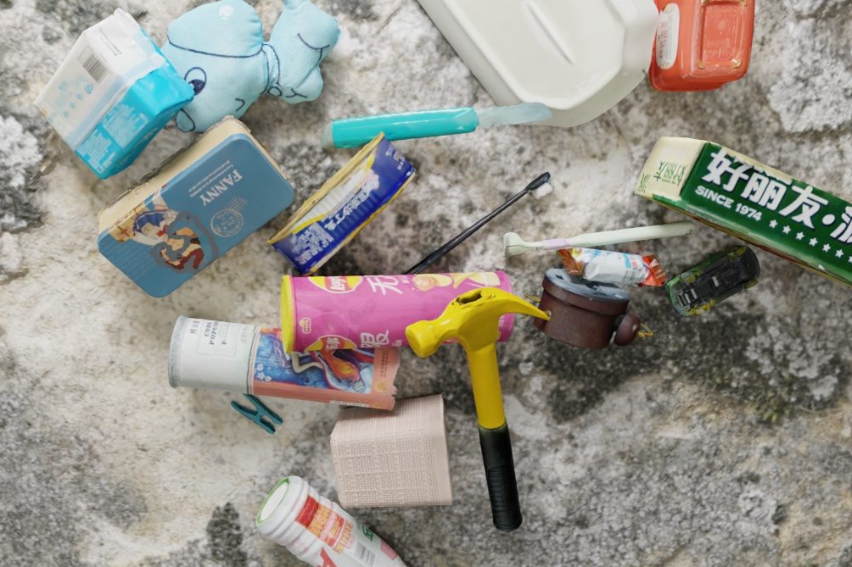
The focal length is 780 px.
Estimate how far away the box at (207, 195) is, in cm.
70.8
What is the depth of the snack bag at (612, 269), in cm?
74.4
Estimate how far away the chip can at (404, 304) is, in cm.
72.4
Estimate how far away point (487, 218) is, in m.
0.75
